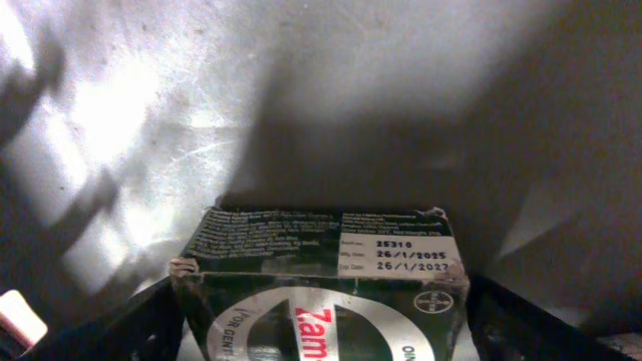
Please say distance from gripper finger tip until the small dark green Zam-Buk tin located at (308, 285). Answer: 3 centimeters
